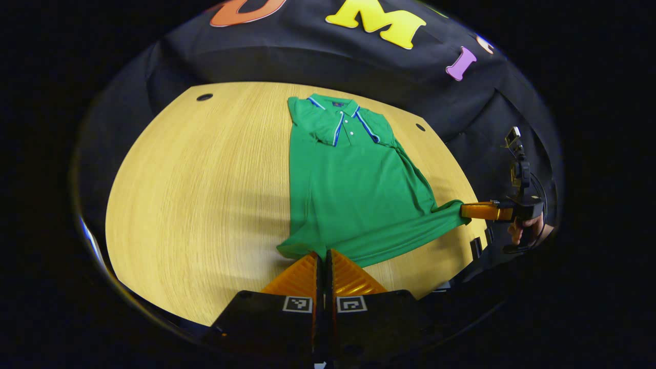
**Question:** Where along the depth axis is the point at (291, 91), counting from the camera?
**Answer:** 45.4 cm

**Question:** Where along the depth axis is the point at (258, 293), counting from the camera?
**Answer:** 6.6 cm

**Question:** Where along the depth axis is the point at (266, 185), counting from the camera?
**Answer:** 24.3 cm

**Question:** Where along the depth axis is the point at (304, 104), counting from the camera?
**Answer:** 41.0 cm

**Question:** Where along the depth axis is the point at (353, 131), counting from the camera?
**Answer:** 38.9 cm

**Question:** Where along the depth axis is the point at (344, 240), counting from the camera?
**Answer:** 22.5 cm

